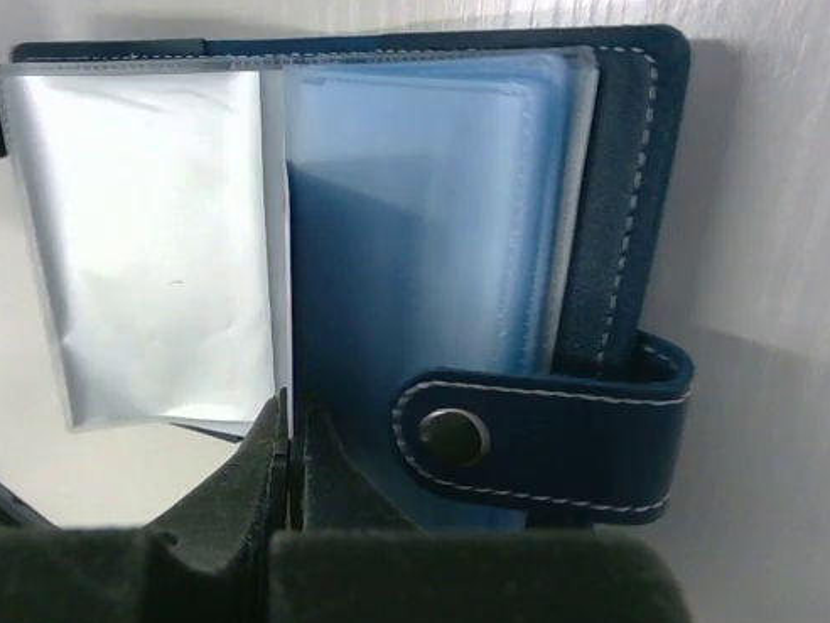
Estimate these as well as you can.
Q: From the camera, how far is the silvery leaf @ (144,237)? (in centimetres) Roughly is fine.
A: Looks like 17 centimeters.
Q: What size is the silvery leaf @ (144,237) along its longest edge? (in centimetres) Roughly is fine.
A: Best guess, 9 centimeters.
